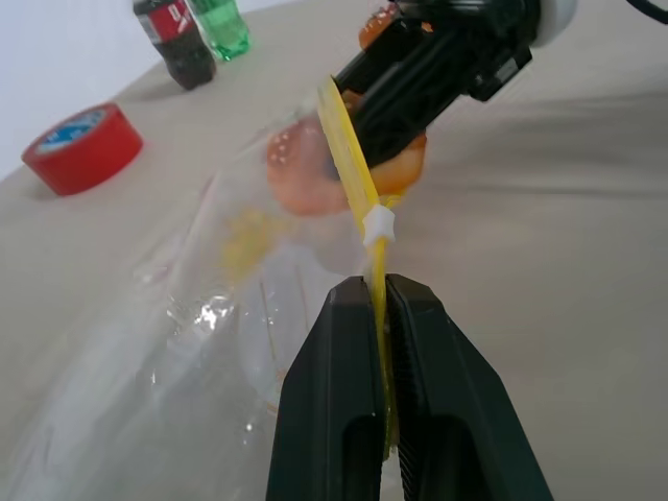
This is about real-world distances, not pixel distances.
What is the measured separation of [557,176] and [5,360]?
0.358 metres

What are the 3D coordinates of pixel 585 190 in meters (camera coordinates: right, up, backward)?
(0.124, 0.031, -0.202)

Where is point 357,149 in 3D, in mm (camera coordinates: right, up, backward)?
(7, 29, -116)

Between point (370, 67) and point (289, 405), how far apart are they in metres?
0.169

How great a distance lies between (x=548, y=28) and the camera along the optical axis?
163 millimetres

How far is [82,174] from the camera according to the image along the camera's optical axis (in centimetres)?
42.3

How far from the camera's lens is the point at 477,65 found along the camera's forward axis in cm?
16.1

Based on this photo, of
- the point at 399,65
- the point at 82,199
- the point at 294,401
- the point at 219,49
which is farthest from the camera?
the point at 219,49

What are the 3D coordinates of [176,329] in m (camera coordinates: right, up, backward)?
(-0.088, -0.042, -0.229)

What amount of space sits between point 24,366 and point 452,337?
0.293 meters

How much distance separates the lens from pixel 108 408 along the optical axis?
0.684 feet

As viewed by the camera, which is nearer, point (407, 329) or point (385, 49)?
point (407, 329)

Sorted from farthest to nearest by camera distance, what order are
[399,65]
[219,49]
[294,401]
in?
1. [219,49]
2. [399,65]
3. [294,401]

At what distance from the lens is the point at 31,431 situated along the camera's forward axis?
21.5 centimetres

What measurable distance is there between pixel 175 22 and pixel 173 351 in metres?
0.436

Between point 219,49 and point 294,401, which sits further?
point 219,49

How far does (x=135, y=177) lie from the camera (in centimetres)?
41.4

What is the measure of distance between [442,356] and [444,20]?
0.144 m

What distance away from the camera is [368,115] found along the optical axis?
158 millimetres

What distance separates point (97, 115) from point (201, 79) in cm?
14.9

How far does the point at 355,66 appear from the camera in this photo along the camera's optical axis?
0.190 m

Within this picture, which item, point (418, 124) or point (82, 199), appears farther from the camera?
point (82, 199)

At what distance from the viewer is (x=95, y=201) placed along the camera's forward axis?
0.405 meters
